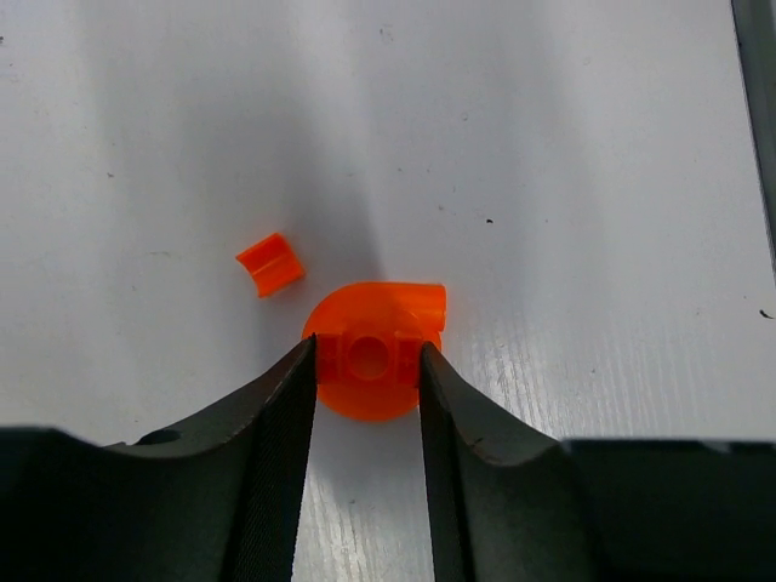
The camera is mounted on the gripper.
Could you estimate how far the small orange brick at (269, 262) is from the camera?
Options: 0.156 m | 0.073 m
0.156 m
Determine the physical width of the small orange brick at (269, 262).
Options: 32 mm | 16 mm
16 mm
